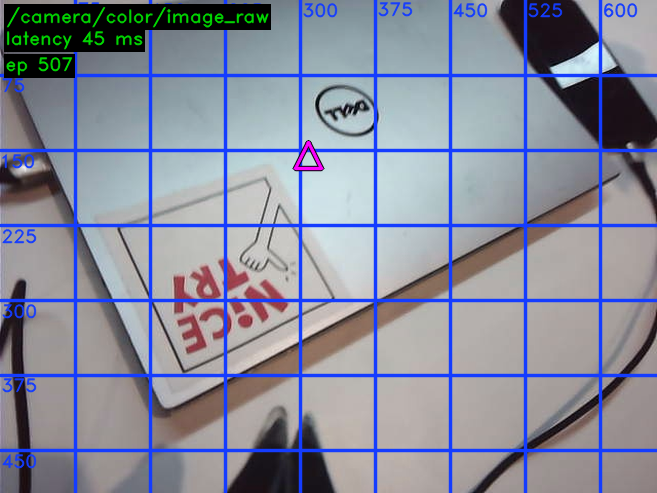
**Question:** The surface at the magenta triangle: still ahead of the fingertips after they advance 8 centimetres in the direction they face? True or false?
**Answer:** true

